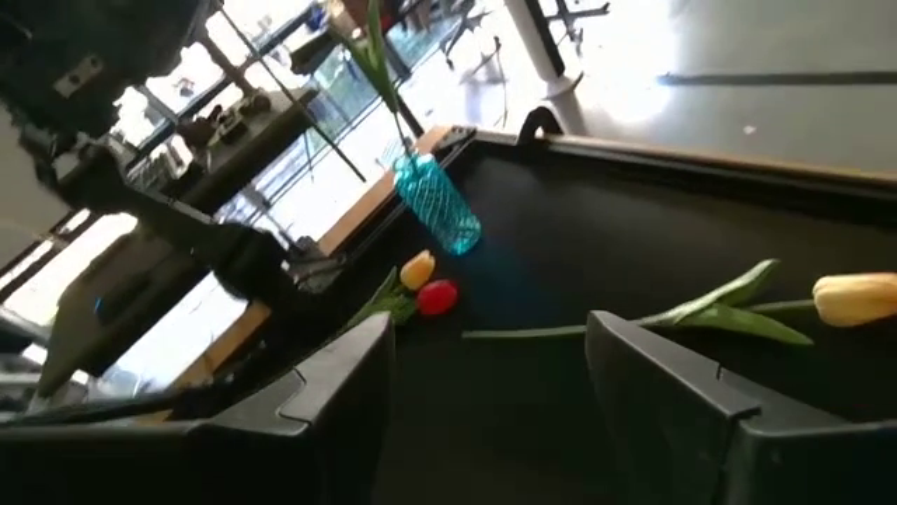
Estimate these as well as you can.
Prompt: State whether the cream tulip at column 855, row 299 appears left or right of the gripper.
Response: Right

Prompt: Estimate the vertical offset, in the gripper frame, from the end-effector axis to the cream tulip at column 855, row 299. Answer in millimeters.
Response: Down: 72 mm

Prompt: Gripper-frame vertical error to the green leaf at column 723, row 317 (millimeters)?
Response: Down: 103 mm

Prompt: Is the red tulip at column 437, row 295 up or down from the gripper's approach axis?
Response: Down

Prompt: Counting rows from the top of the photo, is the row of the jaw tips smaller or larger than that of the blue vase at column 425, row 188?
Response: Larger

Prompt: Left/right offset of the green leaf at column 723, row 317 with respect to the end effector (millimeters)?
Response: Right: 183 mm

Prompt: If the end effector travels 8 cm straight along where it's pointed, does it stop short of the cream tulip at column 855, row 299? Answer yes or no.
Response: Yes

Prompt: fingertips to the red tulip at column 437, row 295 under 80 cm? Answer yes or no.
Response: Yes

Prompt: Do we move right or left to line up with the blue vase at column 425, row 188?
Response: Left

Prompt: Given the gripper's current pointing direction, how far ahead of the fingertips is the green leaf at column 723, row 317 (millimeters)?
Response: 196 mm

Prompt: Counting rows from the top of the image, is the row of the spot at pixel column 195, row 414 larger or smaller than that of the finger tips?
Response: Larger

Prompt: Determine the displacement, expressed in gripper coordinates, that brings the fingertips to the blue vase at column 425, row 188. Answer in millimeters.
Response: Left: 46 mm, down: 55 mm, forward: 403 mm

